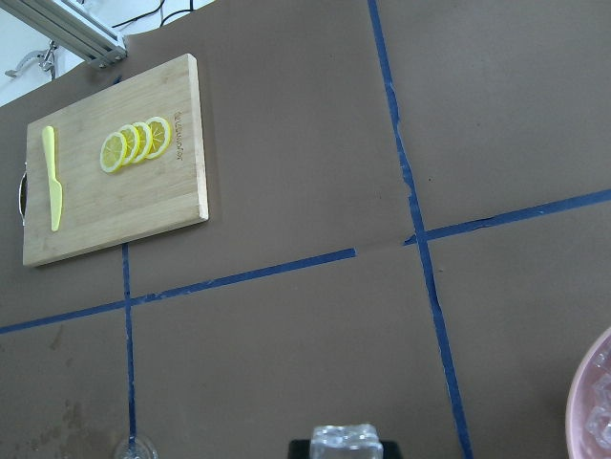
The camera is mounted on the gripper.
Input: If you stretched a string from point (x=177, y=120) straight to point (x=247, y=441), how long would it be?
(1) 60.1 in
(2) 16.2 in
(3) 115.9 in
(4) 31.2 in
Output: (2) 16.2 in
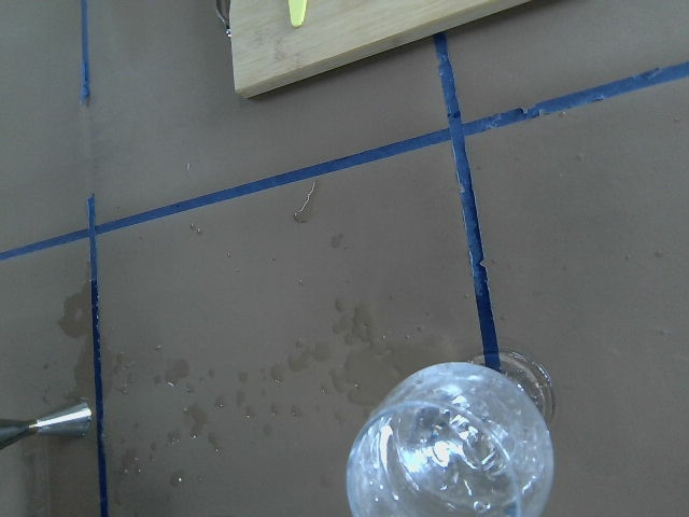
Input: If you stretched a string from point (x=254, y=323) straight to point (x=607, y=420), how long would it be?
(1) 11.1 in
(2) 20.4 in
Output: (1) 11.1 in
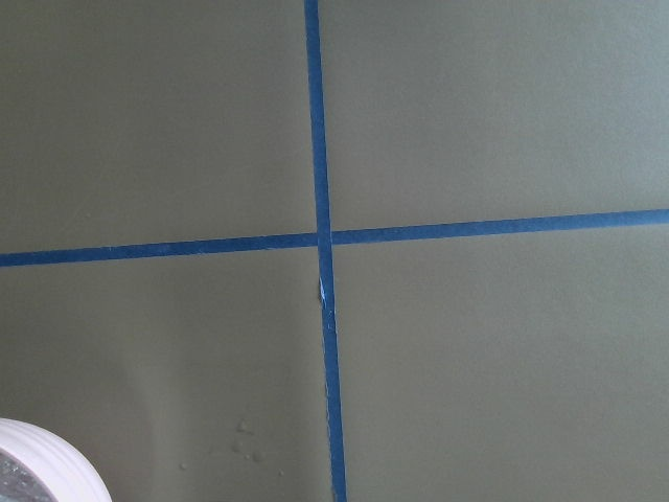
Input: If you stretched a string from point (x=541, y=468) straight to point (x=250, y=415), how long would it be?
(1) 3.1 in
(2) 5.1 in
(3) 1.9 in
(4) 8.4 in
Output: (4) 8.4 in
